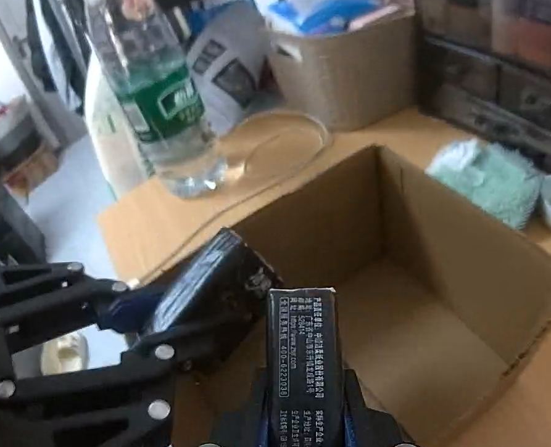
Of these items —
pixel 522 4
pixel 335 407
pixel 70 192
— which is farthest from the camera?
pixel 70 192

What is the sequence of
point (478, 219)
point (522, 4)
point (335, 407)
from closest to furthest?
point (335, 407) → point (478, 219) → point (522, 4)

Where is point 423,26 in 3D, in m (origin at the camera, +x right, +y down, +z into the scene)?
(0.174, -0.249, 0.399)

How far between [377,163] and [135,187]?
1.333 feet

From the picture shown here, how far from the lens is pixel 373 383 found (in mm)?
256

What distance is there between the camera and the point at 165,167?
0.45m

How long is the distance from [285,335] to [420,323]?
8.44 inches

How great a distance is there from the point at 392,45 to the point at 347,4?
0.251ft

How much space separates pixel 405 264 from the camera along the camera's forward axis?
30.8 centimetres

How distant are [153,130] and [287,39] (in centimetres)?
19.6

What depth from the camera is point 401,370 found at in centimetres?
25.8

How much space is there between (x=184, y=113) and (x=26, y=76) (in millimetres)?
3192

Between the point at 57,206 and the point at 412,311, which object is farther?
the point at 57,206

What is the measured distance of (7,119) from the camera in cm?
256.7

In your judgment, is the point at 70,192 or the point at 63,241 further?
the point at 70,192

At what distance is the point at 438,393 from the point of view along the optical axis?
0.776ft

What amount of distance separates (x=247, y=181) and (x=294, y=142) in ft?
0.31

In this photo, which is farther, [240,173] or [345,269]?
[240,173]

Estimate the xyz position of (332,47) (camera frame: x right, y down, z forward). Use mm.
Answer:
(63, -206, 406)

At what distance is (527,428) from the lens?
19.5 cm

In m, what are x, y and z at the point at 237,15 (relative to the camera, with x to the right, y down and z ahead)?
(-0.058, -0.308, 0.500)

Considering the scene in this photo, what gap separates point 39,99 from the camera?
2.69m

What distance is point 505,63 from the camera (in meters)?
0.34
